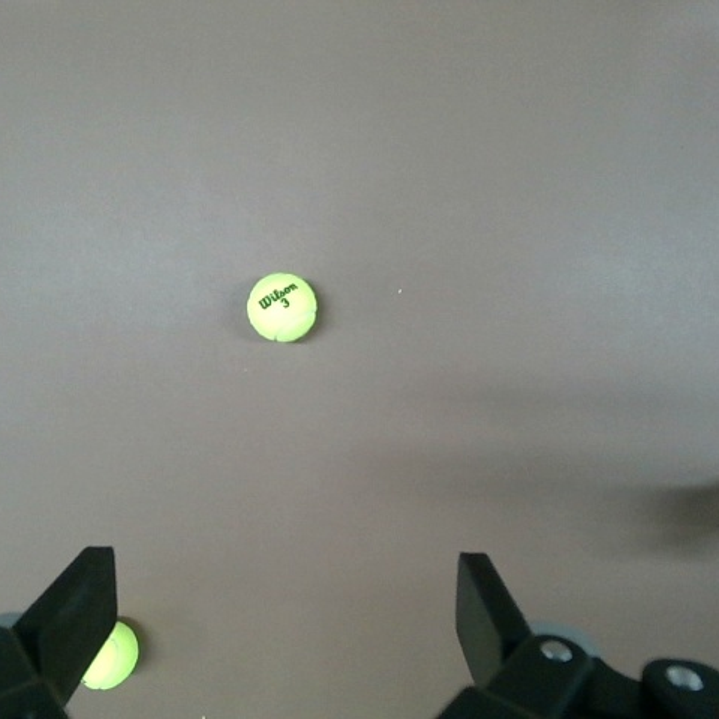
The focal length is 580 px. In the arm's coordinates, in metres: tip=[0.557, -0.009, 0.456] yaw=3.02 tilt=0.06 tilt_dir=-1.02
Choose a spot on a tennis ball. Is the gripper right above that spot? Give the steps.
Tennis ball: at (280, 306)
Going straight down, the gripper lands at: (331, 405)
Gap right in the image: about -0.045 m
Gap up in the image: about 0.103 m
Image right, in the arm's axes = (cos(yaw), sin(yaw)) = (cos(3.02), sin(3.02)) = (-0.993, 0.121)
Image up, in the arm's axes = (-sin(yaw), cos(yaw)) = (-0.121, -0.993)
Move = gap right * image right + gap up * image up = -0.045 * (-0.993, 0.121) + 0.103 * (-0.121, -0.993) = (0.032, -0.108) m
Goal = tip + move = (0.557, -0.009) + (0.032, -0.108) = (0.589, -0.117) m
Distance to move = sqrt(0.032^2 + (-0.108)^2) = 0.113 m
Lined up (within 0.02 m)? 0.113 >= 0.02, so no
